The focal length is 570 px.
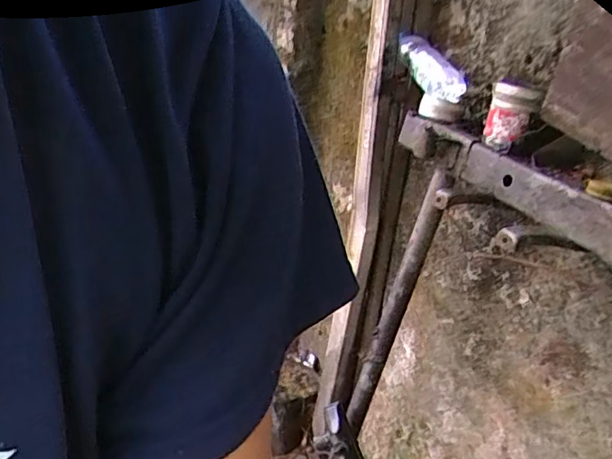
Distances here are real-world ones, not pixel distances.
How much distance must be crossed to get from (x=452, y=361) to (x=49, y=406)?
1154mm

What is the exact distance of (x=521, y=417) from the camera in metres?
1.054

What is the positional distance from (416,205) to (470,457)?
54.6cm

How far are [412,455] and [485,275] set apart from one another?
527mm

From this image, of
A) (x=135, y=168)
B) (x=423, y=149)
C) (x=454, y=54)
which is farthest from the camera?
(x=454, y=54)

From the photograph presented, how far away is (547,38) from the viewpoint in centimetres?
94.1

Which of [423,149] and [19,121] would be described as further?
[423,149]

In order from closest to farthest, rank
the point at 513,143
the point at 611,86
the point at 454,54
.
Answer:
the point at 611,86 → the point at 513,143 → the point at 454,54

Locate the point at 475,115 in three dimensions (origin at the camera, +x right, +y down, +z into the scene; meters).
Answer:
(0.320, -0.214, 1.066)

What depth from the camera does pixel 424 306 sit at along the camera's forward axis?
135.1 cm

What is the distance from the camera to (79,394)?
21.0 cm

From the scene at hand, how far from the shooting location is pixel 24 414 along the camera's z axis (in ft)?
0.651

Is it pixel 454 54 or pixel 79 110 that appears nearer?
pixel 79 110

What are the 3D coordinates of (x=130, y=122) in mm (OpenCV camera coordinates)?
(-62, -38, 199)

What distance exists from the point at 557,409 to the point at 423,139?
52.4 centimetres

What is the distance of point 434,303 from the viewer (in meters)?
1.304

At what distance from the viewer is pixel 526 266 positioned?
99.7cm

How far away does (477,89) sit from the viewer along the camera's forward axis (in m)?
1.088

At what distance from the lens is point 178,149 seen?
20.9cm

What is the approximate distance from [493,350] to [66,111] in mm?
1089

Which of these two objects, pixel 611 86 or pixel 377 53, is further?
pixel 377 53

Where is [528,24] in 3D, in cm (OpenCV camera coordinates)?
(38.1, -35.1, 96.8)

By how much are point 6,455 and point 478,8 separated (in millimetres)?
1086
